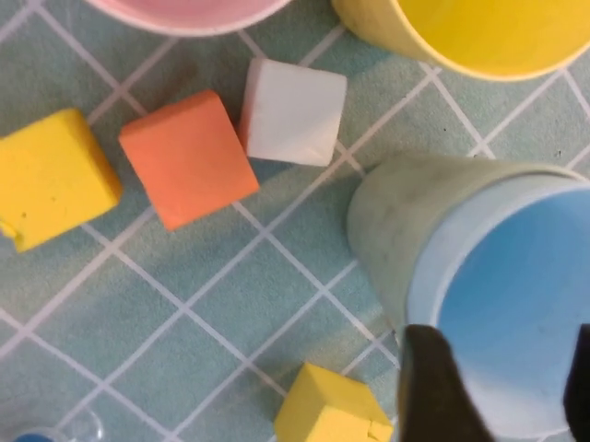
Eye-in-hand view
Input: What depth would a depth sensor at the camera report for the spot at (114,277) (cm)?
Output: 23.1
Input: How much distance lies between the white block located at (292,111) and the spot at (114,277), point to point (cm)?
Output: 10.1
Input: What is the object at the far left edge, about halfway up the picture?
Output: A yellow block
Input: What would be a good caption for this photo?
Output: Bright blocks and cups on a grid-patterned surface.
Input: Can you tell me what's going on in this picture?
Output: Colorful cups and small blocks are scattered on a blue-green surface with a pale grid of lines, with dark gripper fingers showing at the bottom.
